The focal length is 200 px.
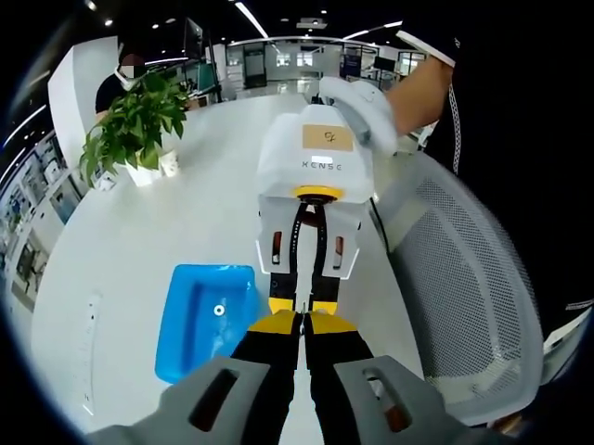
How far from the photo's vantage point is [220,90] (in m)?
1.32

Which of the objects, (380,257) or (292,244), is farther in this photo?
(380,257)

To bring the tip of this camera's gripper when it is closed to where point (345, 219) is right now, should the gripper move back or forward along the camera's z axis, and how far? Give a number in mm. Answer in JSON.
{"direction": "forward", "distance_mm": 36}

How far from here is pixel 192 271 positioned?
0.794ft

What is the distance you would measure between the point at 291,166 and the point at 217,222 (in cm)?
32.1

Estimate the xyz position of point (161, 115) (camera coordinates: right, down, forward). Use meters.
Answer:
(-0.359, -0.279, 0.352)

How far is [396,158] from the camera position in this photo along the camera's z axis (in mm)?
2050

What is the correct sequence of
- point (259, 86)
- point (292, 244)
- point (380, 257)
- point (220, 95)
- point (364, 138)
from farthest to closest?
point (259, 86), point (220, 95), point (380, 257), point (292, 244), point (364, 138)

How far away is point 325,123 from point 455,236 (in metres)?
0.27

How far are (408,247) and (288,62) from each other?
577.5 cm

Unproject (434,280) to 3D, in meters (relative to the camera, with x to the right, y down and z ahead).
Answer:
(0.210, 0.089, 0.243)

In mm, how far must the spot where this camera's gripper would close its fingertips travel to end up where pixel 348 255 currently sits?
62

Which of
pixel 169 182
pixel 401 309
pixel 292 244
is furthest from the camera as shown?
pixel 169 182

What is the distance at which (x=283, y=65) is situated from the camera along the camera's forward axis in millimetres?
4049

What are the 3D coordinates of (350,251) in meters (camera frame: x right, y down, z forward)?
(0.041, 0.023, 0.155)

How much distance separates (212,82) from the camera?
120.1cm

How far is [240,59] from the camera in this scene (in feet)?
12.53

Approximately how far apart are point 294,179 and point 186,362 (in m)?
0.27

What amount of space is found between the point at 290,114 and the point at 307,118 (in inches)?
0.63

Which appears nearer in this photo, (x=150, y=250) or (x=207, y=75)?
(x=150, y=250)

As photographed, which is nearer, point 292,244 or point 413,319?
point 292,244

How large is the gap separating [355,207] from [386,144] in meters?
0.06

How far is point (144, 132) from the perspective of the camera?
349 millimetres

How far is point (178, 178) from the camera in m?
0.49

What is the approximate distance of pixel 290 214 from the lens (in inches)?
6.05

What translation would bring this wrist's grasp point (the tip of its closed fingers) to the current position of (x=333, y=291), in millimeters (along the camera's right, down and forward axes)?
(24, -2, 38)

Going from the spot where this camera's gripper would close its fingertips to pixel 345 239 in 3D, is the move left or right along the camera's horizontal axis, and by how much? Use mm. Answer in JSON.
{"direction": "right", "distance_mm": 33}
